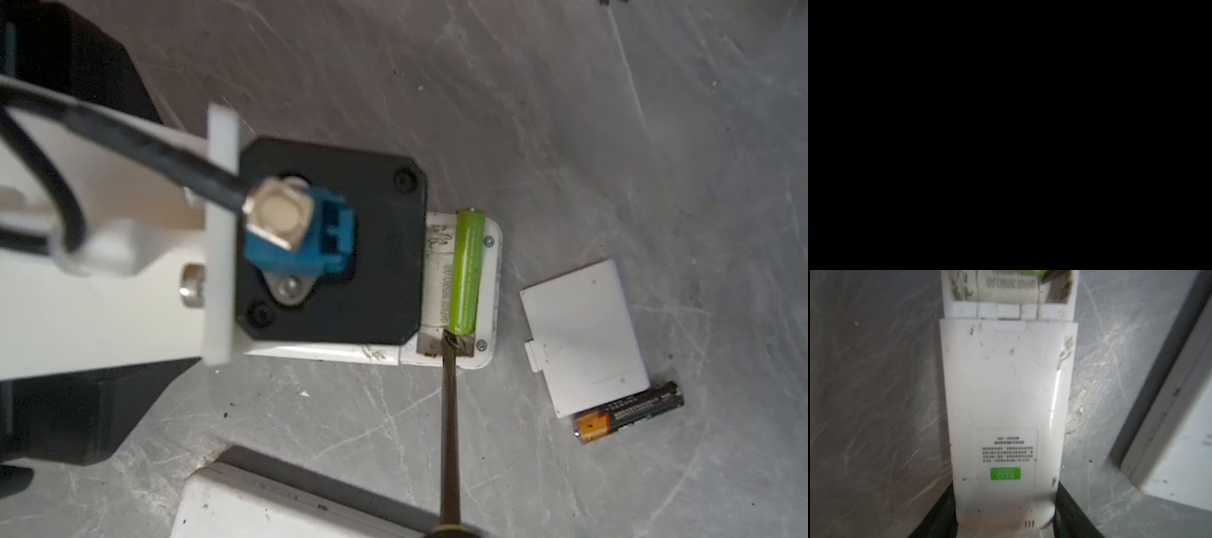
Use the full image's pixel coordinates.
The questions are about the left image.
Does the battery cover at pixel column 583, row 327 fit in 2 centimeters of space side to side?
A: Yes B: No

B: No

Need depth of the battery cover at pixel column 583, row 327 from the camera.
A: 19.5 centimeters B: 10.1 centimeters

A: 19.5 centimeters

